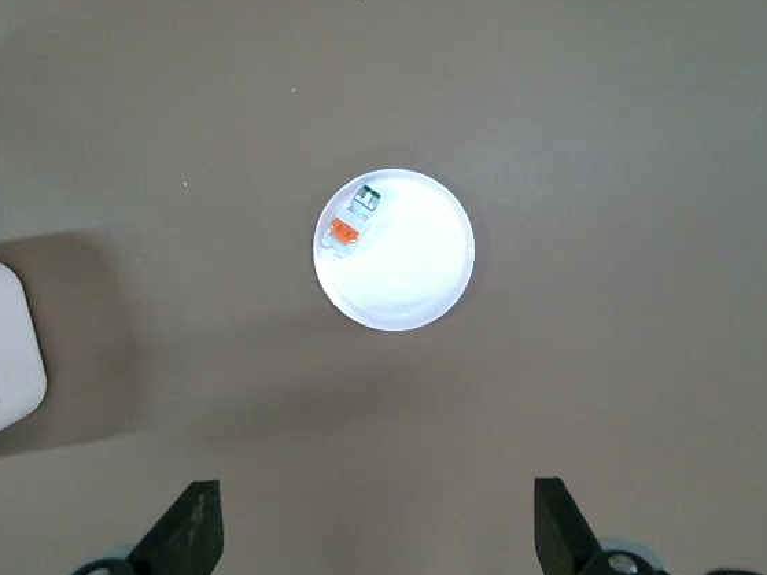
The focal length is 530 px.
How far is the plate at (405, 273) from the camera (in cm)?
60.9
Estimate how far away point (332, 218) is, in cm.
60.9
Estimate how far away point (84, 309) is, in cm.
64.0
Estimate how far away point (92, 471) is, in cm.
66.3
